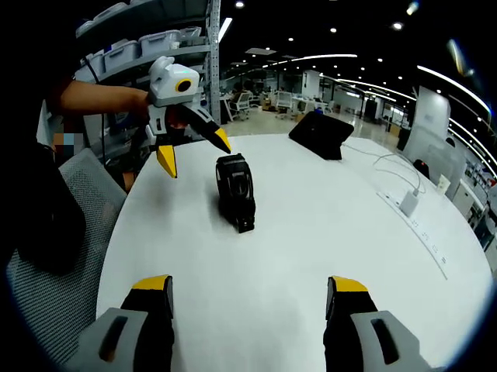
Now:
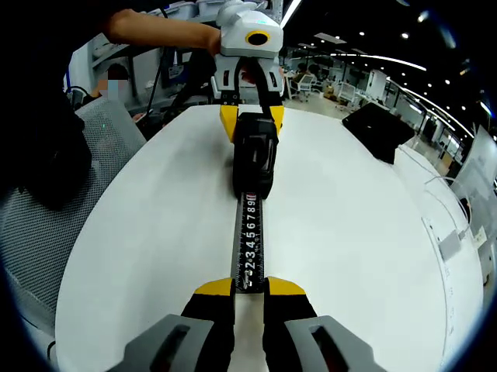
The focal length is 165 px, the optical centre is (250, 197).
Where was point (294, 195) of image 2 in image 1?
[270, 209]
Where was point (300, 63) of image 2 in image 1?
[235, 82]
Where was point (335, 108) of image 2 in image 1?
[276, 118]
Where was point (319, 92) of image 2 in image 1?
[257, 106]
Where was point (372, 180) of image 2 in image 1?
[325, 179]
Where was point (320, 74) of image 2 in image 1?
[255, 88]
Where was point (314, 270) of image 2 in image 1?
[305, 255]
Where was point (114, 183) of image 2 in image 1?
[113, 238]
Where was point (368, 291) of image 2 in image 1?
[350, 256]
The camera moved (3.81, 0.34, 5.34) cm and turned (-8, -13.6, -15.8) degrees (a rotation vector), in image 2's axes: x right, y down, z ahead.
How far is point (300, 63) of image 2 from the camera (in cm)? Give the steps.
Same point in image 1: (235, 82)
Lens distortion: too large to triangulate
Depth by eye ≈ 358.1 cm
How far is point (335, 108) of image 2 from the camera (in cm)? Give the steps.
Same point in image 1: (276, 118)
Lens distortion: too large to triangulate
Depth by eye ≈ 336.3 cm
